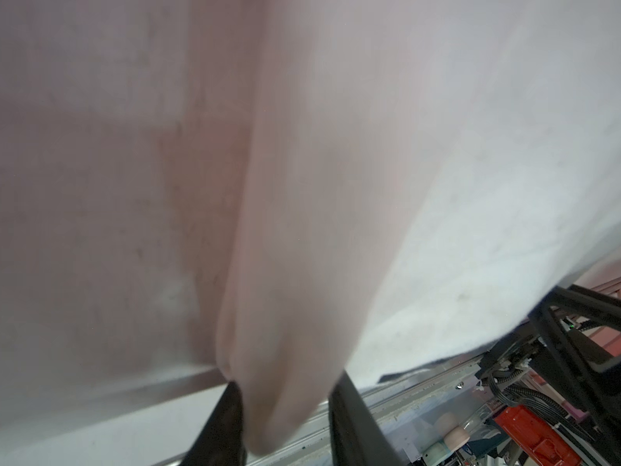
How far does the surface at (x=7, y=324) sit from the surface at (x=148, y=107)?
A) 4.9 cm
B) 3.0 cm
A
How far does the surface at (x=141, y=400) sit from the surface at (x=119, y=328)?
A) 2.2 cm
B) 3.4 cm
B
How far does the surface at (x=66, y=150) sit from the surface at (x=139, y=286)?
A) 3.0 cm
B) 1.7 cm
A
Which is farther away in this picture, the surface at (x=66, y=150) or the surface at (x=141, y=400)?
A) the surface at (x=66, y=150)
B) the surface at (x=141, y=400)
B
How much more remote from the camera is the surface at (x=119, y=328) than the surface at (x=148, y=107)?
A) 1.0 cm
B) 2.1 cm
B
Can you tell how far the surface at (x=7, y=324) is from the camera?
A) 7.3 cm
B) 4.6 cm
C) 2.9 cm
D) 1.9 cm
B
